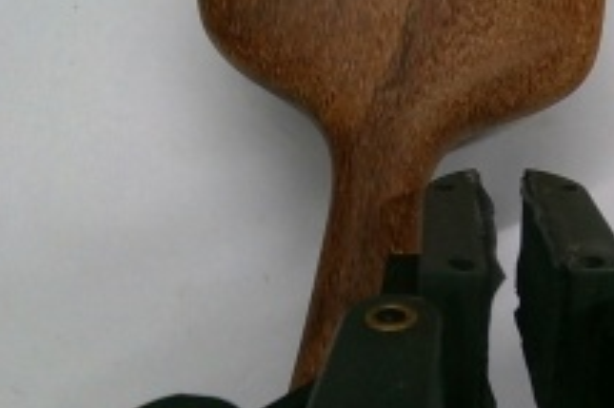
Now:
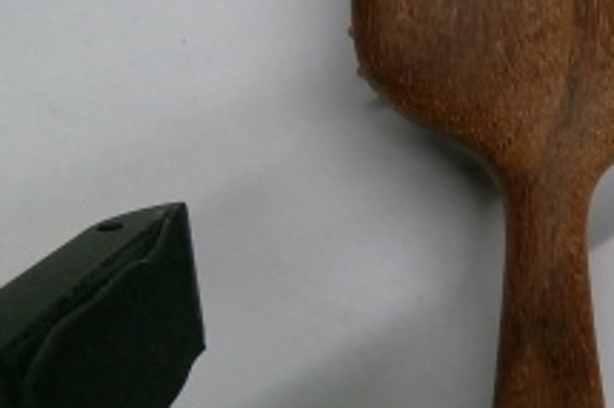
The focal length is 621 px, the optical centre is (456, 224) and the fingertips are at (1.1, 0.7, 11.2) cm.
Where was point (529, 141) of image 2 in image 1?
[354, 97]
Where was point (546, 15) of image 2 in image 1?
out of view
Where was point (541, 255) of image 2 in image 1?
[355, 222]
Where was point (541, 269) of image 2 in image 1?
[352, 238]
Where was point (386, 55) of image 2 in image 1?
[219, 4]
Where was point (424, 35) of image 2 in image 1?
out of view
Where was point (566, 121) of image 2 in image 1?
[397, 77]
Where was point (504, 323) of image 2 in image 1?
[312, 300]
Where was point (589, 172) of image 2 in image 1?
[423, 137]
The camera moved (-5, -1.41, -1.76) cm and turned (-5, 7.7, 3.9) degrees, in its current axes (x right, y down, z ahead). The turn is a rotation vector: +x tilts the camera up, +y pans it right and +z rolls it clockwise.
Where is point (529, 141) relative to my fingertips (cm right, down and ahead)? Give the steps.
Match in image 1: (354, 97)
Lens distortion: small
Corrected for the turn = (354, 97) rotated by (5, -7.7, -3.9) degrees = (252, 45)
Parallax in x = 252 - 529 = -277 px
Pixels from centre = 252 - 456 = -204 px
Depth = (focal length * move right - pixels from centre * move ahead) / parallax = (621 * (-5) - (-204) * (-1.76)) / (-277) = (-3105 - 359.04) / (-277) = -3464.04 / (-277) = 12.5 cm
Right of the camera = (x - centre x) * depth / focal length = (529 - 456) * 12.5 / 621 = 1.5 cm
Down from the camera = (y - centre y) * depth / focal length = (141 - 224) * 12.5 / 621 = -1.7 cm
From the fingertips = (right, down, depth) - fingertips = (1.5, -1.7, 12.5) - (1.1, 0.7, 11.2) = (0.4, -2.4, 1.3) cm
Would the fingertips close on that exact spot? no
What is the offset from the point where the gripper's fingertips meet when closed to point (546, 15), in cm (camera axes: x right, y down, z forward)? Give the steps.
Match in image 1: out of view, so can't triangulate
Depth by eye: about 12.6 cm
Right of the camera = (x - centre x) * depth / focal length = (546 - 456) * 12.6 / 621 = 1.8 cm
Down from the camera = (y - centre y) * depth / focal length = (15 - 224) * 12.6 / 621 = -4.2 cm
From the fingertips = (right, down, depth) - fingertips = (1.8, -4.2, 12.6) - (1.1, 0.7, 11.2) = (0.7, -4.9, 1.4) cm
Would the fingertips close on that exact spot? no
